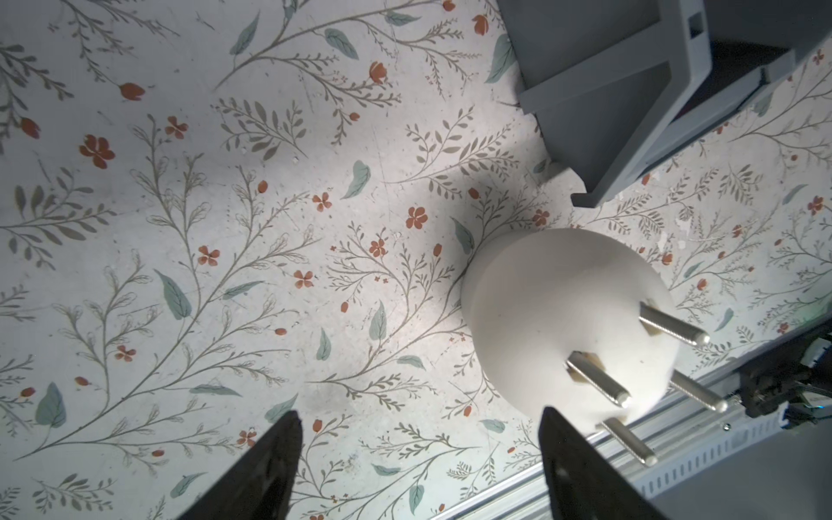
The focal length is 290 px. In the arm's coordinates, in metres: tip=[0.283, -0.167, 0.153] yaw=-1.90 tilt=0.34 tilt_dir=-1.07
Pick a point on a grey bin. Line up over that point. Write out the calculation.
Grey bin: pixel (639, 73)
Going straight down, the gripper lands at: (374, 288)
Gap right in the image ≈ 0.117 m
Gap up in the image ≈ 0.118 m
Image right, in the arm's axes = (cos(yaw), sin(yaw)) = (cos(-1.90), sin(-1.90)) = (-0.323, -0.946)
Image up, in the arm's axes = (-sin(yaw), cos(yaw)) = (0.946, -0.323)
Move = gap right · image right + gap up · image up = 0.117 · (-0.323, -0.946) + 0.118 · (0.946, -0.323) = (0.074, -0.149) m
New position = tip + move = (0.283, -0.167) + (0.074, -0.149) = (0.357, -0.316) m
Length of the move = √(0.074² + (-0.149)²) = 0.166 m
Lined up before the move (within 0.02 m)? 0.166 ≥ 0.02, so no
